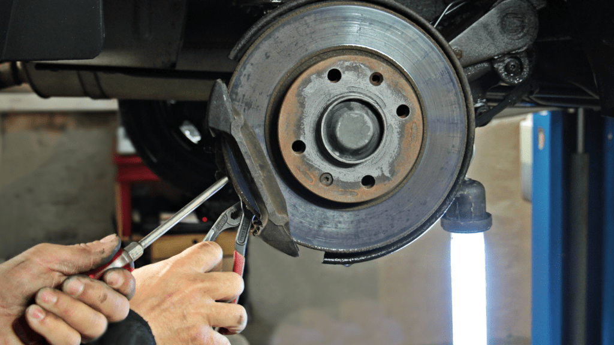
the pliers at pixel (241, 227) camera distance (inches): 24.0
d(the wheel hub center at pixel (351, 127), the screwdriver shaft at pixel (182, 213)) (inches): 6.8
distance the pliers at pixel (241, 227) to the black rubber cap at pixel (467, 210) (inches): 9.4
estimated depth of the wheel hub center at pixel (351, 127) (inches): 23.5
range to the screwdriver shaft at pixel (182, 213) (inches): 23.2
